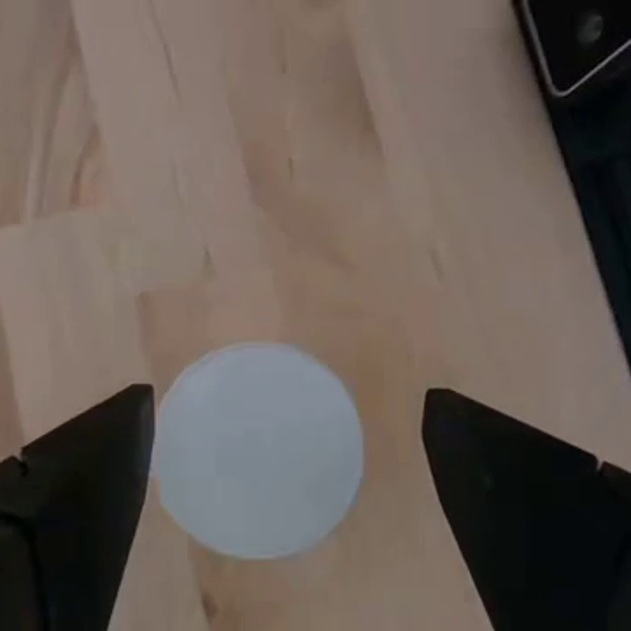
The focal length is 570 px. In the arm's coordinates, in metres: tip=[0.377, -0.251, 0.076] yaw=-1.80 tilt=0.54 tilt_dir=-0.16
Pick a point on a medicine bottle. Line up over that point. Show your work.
Medicine bottle: at (258, 449)
Going straight down, the gripper lands at: (297, 421)
Error right in the picture ≈ -0.008 m
Error up in the picture ≈ -0.005 m
Picture right, in the arm's axes = (cos(yaw), sin(yaw)) = (cos(-1.80), sin(-1.80)) = (-0.227, -0.974)
Picture up, in the arm's axes = (-sin(yaw), cos(yaw)) = (0.974, -0.227)
Move = error right × picture right + error up × picture up = -0.008 × (-0.227, -0.974) + (-0.005) × (0.974, -0.227) = (-0.003, 0.009) m
Goal = tip + move = (0.377, -0.251) + (-0.003, 0.009) = (0.374, -0.242) m
Distance to move = √((-0.003)² + 0.009²) = 0.009 m
Lined up before the move (within 0.02 m)? 0.009 < 0.02, so yes
